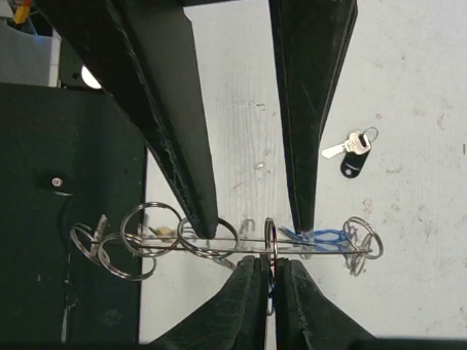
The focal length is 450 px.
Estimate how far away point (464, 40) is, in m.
0.524
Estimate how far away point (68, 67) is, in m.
0.406
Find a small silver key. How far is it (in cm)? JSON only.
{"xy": [357, 143], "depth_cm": 47.4}
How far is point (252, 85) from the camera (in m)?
0.455
